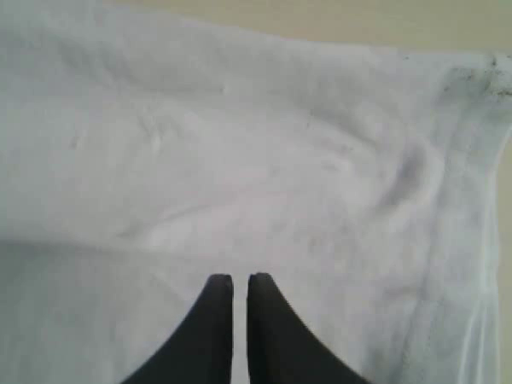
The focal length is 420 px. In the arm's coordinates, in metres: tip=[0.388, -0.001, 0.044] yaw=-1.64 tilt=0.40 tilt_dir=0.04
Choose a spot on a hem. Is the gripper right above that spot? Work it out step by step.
Hem: at (478, 214)
Where the gripper would land: (245, 272)
Error right in the image ≈ 0.099 m
Error up in the image ≈ 0.027 m
Image right, in the arm's axes = (cos(yaw), sin(yaw)) = (cos(-1.64), sin(-1.64)) = (-0.069, -0.998)
Image up, in the arm's axes = (-sin(yaw), cos(yaw)) = (0.998, -0.069)
Move = error right × image right + error up × image up = 0.099 × (-0.069, -0.998) + 0.027 × (0.998, -0.069) = (0.020, -0.101) m
Target = tip + move = (0.388, -0.001) + (0.020, -0.101) = (0.408, -0.102) m
Length of the move = √(0.020² + (-0.101)²) = 0.103 m
Lined up (within 0.02 m)? 0.103 ≥ 0.02, so no
